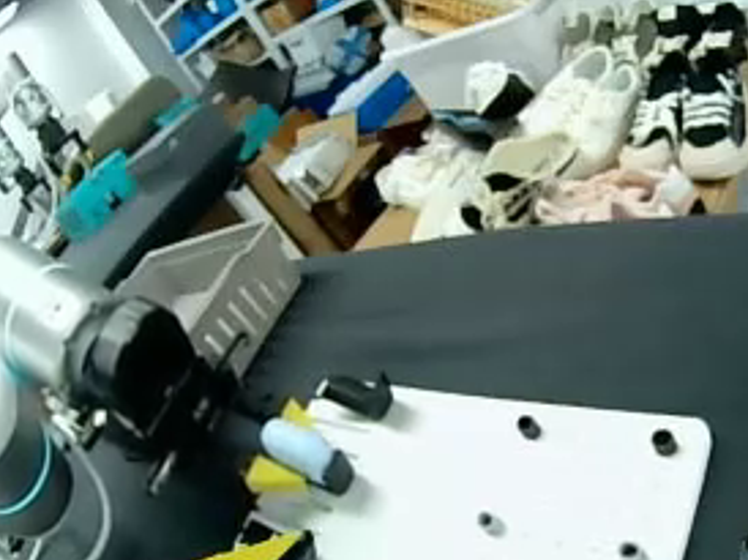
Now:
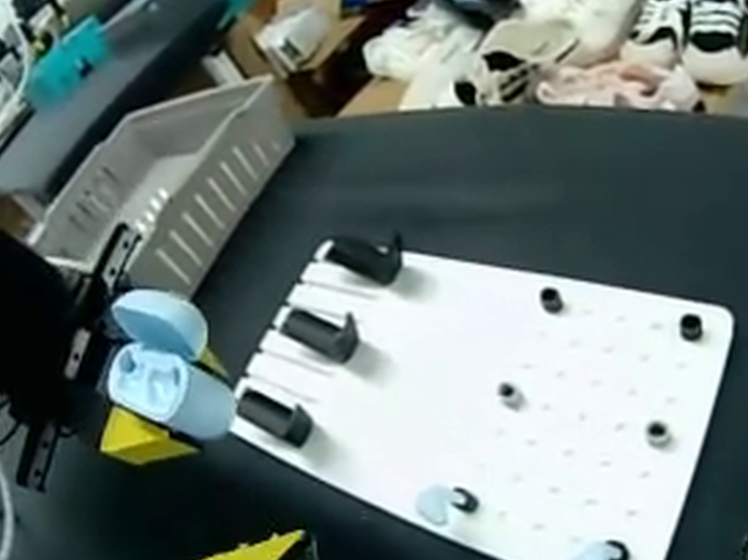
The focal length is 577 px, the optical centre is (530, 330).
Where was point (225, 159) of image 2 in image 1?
[232, 300]
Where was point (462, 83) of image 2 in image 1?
[467, 207]
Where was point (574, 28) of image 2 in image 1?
[571, 140]
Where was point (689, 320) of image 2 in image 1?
[661, 437]
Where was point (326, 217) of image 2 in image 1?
[327, 353]
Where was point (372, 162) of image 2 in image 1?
[369, 298]
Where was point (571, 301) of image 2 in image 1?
[548, 427]
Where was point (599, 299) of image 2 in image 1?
[575, 422]
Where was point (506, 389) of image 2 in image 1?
[486, 517]
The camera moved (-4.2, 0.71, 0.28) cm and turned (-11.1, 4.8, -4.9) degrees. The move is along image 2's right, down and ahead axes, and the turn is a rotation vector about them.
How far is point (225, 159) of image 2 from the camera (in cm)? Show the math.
Match in image 1: (232, 300)
Lens distortion: too large to triangulate
Depth ≈ 45.7 cm
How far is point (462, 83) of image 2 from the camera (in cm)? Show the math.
Match in image 1: (467, 207)
Lens distortion: too large to triangulate
Depth ≈ 81.0 cm
